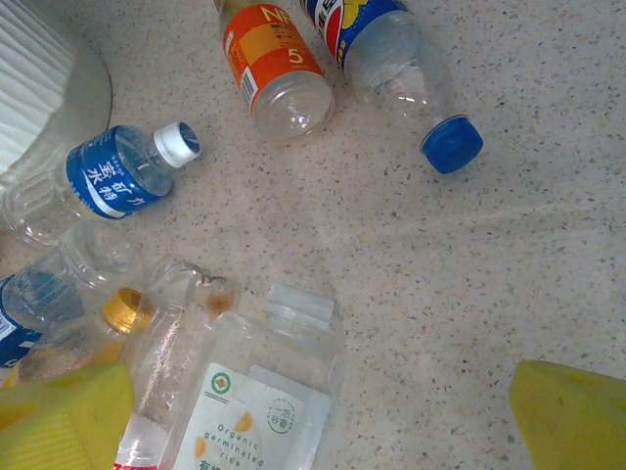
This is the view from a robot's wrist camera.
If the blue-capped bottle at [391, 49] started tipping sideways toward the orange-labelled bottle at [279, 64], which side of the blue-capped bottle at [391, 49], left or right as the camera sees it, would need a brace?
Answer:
left
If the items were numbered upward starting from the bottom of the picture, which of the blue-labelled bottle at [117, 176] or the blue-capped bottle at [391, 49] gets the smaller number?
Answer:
the blue-labelled bottle
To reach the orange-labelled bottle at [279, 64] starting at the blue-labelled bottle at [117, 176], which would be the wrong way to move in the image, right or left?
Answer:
left
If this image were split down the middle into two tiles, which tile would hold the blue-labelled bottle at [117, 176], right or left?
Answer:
left
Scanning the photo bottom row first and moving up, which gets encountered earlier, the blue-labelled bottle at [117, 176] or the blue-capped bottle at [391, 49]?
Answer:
the blue-labelled bottle
